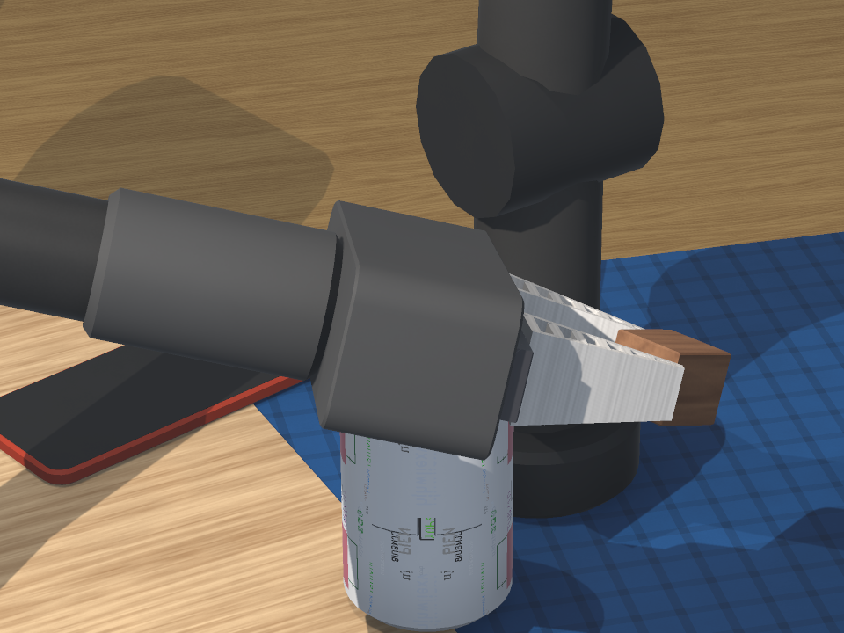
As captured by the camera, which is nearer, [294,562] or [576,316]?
[576,316]

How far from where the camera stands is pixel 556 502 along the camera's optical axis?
137.3 centimetres

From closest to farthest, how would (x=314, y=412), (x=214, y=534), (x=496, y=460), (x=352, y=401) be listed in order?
(x=352, y=401) < (x=496, y=460) < (x=214, y=534) < (x=314, y=412)

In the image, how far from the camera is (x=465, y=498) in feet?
4.161

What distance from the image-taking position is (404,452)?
125.4 cm

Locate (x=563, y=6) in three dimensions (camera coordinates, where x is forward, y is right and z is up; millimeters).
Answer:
(1271, 58, 128)

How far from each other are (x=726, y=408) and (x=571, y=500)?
12.3 cm

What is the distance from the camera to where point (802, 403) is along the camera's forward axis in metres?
1.465

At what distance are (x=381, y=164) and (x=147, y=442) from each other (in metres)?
1.982

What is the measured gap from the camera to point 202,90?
356.1cm

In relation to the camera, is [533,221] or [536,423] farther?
[533,221]

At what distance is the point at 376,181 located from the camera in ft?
11.022

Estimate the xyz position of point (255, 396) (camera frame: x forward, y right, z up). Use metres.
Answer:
(1.463, -0.079, -0.038)

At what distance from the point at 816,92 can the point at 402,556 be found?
7.672 feet

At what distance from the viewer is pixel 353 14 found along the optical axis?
374.1 cm

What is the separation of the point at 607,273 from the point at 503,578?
30.6cm

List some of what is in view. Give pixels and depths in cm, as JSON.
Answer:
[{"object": "phone", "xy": [120, 409], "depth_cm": 144.7}]

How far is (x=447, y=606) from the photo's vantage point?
1292 mm
